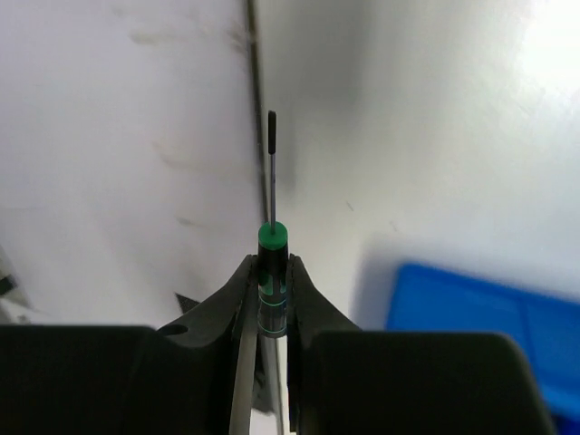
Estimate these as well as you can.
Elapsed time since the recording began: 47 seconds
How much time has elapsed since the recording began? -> 47 seconds.
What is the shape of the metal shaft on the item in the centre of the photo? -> Thin, straight and rod-like.
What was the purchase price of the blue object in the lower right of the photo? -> The photo cannot show this.
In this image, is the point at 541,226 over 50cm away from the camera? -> no
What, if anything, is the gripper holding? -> The gripper is holding a thin tool that resembles a screwdriver.
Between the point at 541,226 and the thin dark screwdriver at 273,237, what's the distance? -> 19.3cm
